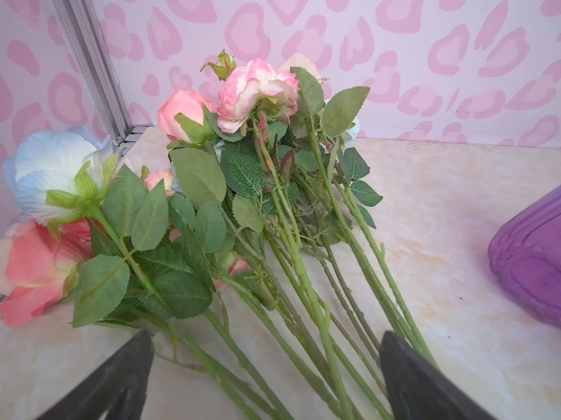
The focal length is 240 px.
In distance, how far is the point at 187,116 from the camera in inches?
8.38

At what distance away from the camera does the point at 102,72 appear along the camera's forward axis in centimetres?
36.4

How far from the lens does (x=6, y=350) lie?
16.1 centimetres

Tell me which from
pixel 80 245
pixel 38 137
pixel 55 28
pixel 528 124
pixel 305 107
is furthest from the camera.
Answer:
pixel 528 124

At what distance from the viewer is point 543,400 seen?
7.07 inches

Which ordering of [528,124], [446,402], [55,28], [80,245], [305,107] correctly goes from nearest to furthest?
[446,402] < [80,245] < [305,107] < [55,28] < [528,124]

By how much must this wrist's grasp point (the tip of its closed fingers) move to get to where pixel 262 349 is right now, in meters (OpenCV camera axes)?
(-0.008, 0.051, 0.087)

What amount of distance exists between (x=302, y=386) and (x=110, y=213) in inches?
7.65

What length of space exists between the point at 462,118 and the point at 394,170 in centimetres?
20.9

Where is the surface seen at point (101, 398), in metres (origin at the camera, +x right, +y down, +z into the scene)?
(-0.050, 0.050, 0.063)

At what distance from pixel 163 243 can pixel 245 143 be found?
0.363 ft

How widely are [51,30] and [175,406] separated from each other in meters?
0.450

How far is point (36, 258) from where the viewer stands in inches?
6.42

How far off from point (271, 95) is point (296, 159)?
0.269 ft

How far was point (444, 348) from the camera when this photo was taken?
197 mm

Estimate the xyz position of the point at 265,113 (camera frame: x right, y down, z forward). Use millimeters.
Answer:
(-15, -83, 216)

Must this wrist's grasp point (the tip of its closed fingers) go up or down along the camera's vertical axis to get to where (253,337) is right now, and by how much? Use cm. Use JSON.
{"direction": "down", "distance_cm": 4.5}

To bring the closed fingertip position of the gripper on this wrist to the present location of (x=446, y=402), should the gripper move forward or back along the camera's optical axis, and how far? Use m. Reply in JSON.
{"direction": "back", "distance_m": 0.030}

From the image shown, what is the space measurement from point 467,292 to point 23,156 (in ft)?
1.268

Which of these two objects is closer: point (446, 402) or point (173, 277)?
point (446, 402)

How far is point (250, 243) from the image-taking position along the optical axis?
18.5cm

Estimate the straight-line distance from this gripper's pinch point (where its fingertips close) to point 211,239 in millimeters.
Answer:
97

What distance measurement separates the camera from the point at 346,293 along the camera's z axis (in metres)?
0.217

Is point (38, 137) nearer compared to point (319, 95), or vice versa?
point (38, 137)

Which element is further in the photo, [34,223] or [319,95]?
[319,95]

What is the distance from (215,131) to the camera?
8.57 inches

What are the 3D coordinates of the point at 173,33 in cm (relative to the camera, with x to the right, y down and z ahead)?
(-16.7, -25.5, 35.2)
